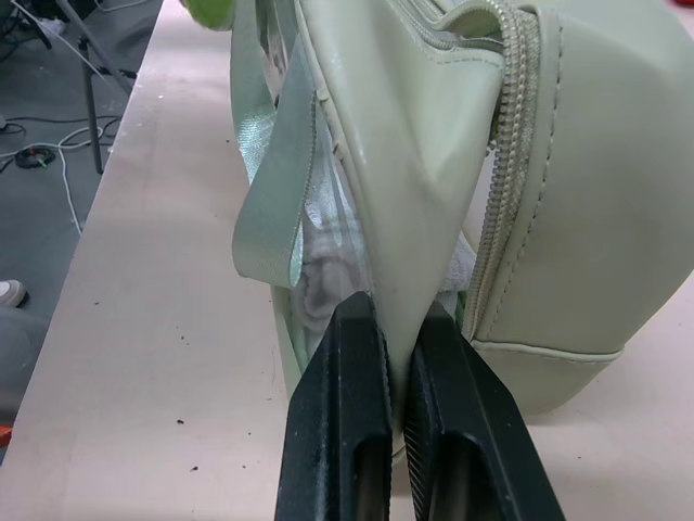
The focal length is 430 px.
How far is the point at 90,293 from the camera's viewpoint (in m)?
0.21

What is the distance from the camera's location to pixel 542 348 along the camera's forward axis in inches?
4.34

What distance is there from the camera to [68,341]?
19.2cm

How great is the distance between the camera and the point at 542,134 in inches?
2.86

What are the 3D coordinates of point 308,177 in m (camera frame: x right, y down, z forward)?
(-0.008, -0.020, 0.104)

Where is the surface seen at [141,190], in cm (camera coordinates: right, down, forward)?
(-12.2, -4.3, 25.9)

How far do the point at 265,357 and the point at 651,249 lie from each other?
0.15 m

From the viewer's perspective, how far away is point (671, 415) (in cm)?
17.9

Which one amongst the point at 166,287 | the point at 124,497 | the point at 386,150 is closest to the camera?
the point at 386,150

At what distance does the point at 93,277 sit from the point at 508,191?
0.686 ft

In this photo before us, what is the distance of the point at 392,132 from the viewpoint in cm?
7.1

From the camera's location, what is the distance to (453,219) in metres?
0.07

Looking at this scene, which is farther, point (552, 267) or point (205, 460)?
point (205, 460)

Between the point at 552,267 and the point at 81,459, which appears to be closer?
the point at 552,267

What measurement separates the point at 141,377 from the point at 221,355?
0.04 m

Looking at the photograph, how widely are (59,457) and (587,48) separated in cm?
20.9

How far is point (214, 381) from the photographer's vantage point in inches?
7.30

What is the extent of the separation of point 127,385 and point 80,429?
23 millimetres

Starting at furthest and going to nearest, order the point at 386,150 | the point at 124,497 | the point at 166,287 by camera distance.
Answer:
the point at 166,287 → the point at 124,497 → the point at 386,150

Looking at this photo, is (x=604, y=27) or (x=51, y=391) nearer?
(x=604, y=27)

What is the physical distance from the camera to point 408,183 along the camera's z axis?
0.07 metres

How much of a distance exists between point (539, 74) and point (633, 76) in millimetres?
17

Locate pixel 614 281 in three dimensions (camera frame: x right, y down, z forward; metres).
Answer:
(0.060, 0.005, 0.093)
